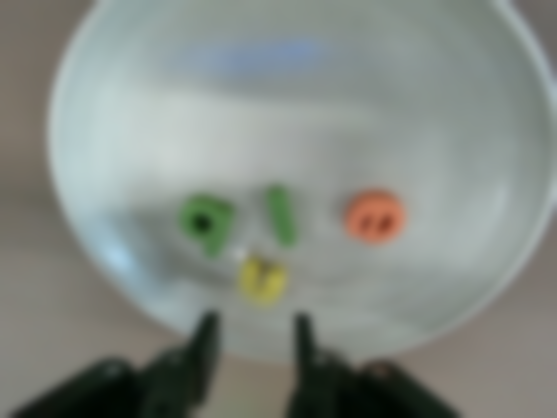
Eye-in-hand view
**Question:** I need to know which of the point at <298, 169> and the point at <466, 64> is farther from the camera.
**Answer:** point at <298, 169>

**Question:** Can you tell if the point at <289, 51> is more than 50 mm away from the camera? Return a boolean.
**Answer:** true

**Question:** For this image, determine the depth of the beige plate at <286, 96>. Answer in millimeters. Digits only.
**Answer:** 133

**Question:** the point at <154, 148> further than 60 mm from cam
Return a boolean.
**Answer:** true

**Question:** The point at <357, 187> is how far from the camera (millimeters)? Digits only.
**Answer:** 152

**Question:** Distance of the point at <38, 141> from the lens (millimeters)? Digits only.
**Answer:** 161

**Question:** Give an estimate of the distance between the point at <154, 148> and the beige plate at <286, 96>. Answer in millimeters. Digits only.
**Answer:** 63

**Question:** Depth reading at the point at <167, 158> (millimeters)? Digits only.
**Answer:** 152

